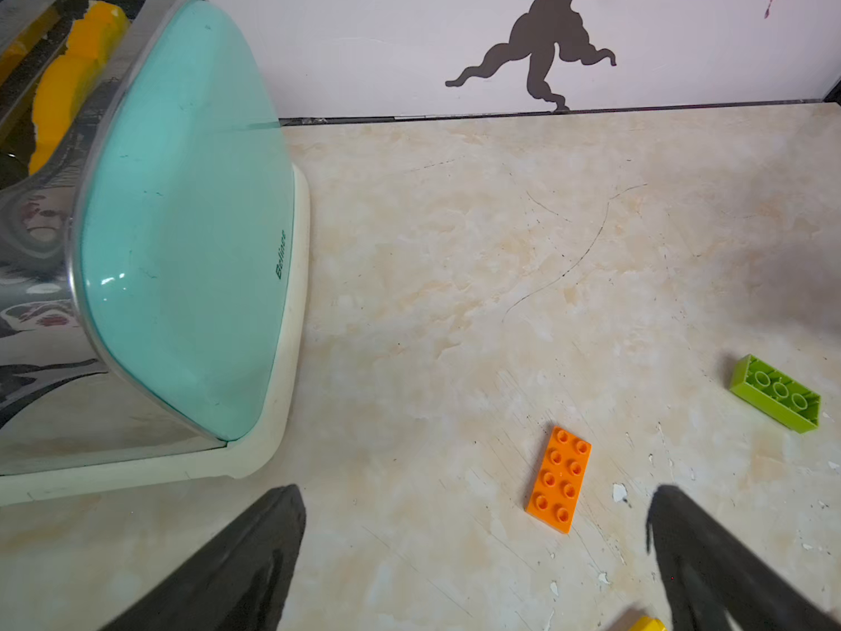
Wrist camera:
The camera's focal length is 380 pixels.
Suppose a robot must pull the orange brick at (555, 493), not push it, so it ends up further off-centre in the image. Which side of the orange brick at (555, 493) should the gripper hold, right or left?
right
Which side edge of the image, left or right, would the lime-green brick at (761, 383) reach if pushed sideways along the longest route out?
left
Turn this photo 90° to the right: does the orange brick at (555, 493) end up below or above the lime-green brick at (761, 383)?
above
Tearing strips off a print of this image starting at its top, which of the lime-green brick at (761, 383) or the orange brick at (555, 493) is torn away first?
the lime-green brick
